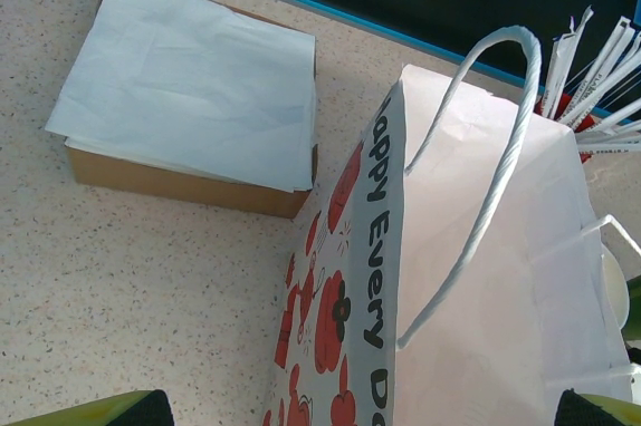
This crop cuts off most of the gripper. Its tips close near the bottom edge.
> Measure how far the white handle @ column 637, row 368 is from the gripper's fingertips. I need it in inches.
roughly 6.7 in
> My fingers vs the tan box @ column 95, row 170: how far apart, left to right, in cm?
left by 23.1 cm
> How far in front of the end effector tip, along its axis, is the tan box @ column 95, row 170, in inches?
roughly 11.4 in
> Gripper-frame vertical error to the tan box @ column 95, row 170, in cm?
down by 2.9 cm
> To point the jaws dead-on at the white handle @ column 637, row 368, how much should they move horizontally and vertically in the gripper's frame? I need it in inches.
right by 5.1 in; down by 2.6 in
